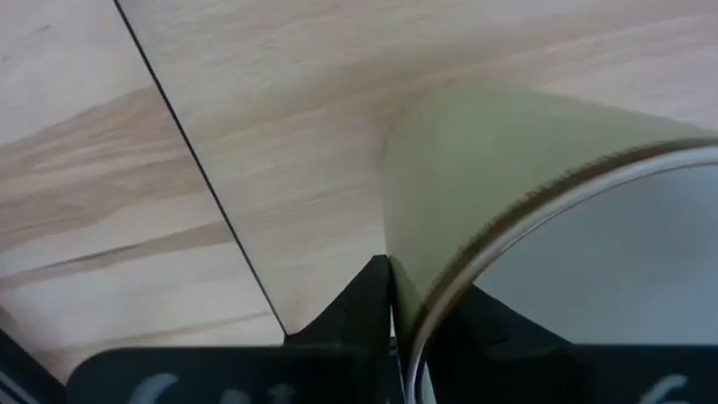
The spot at pixel (416, 315) appears at a camera distance of 0.07 meters.
Between the spot at pixel (94, 234) and the spot at pixel (160, 358), the greater distance from the camera belongs to the spot at pixel (94, 234).
distance from the spot at pixel (416, 315) to the spot at pixel (652, 78) is roughly 0.24 meters
The distance from the spot at pixel (34, 183) to the spot at pixel (141, 132) is 0.07 meters.
The spot at pixel (652, 78) appears at a camera distance of 0.22 meters.
The distance from the camera to the spot at pixel (141, 132) comes out to 0.21 meters.
Measured in 3D, the distance from the spot at pixel (160, 358) to the spot at pixel (94, 234) is 0.25 meters.
